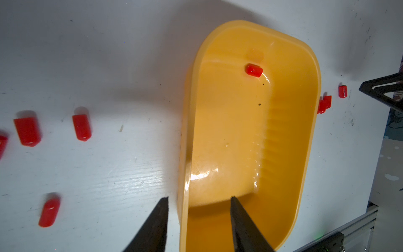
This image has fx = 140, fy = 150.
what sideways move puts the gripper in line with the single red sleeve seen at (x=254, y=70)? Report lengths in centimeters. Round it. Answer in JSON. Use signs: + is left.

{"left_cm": -7}

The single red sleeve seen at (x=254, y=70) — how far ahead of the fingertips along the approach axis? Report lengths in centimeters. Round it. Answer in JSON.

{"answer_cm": 14}

